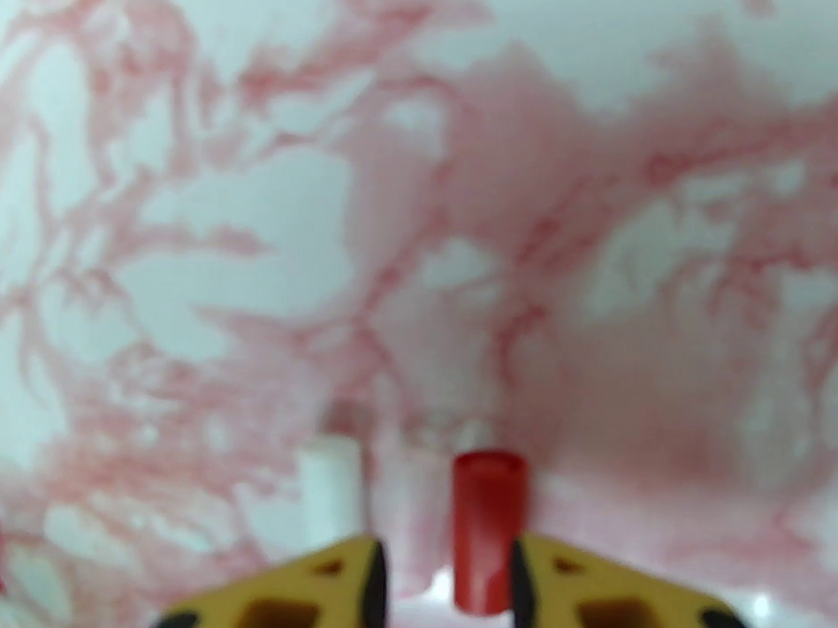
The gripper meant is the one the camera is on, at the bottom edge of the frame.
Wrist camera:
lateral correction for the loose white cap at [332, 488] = left
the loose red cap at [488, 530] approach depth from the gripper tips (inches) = 0.8
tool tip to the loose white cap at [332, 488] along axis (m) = 0.034
